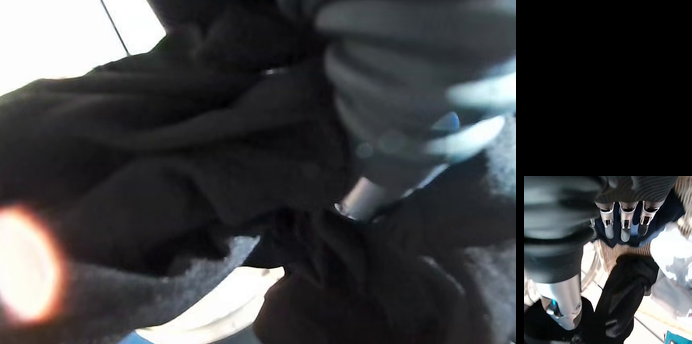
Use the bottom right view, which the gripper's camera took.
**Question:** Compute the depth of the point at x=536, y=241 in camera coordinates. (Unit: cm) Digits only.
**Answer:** 6.5

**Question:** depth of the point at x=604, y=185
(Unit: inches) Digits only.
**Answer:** 2.5

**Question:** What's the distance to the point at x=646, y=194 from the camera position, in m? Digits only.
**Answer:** 0.079

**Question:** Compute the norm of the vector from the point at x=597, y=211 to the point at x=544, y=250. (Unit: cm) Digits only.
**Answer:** 4.1

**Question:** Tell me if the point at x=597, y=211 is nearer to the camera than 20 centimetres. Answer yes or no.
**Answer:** Yes

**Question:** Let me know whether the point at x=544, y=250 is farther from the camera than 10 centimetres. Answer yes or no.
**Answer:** No

